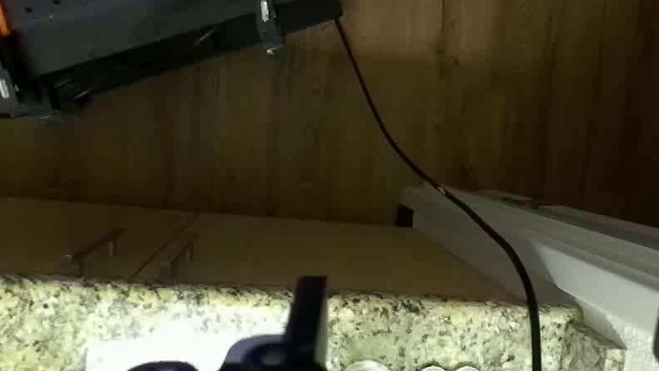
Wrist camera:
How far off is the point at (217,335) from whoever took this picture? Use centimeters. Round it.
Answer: 51
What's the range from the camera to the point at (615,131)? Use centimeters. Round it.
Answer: 145
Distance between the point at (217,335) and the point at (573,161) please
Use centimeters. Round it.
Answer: 118
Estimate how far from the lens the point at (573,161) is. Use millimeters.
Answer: 1450
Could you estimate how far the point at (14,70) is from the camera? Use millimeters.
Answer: 600
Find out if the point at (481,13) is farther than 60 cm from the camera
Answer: yes
